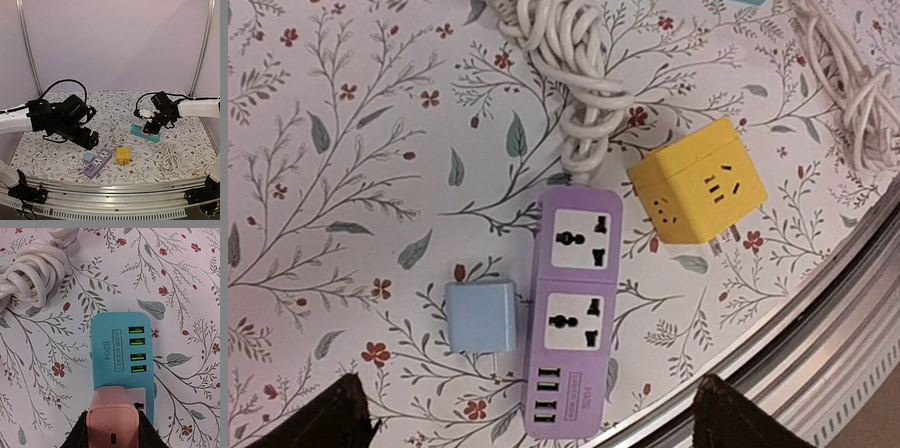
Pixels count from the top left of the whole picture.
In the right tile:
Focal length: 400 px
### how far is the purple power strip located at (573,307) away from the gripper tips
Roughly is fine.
5 inches

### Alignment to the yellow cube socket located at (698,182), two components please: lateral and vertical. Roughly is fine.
Right by 4 inches / up by 0 inches

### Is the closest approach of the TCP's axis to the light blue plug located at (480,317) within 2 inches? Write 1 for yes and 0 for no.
0

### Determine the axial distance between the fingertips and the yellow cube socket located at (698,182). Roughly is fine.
5 inches

